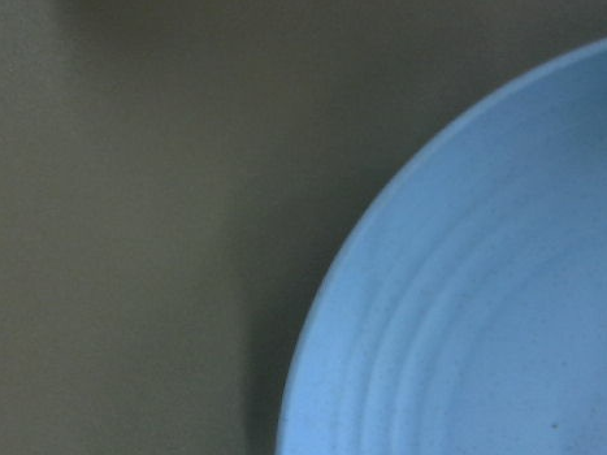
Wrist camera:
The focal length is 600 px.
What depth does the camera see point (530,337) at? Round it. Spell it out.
seventeen centimetres
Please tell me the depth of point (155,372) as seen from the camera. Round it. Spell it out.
seventeen centimetres
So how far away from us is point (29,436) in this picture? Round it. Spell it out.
eighteen centimetres
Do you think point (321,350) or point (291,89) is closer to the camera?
point (321,350)
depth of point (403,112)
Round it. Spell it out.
seventeen centimetres
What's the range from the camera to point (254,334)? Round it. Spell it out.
seventeen centimetres
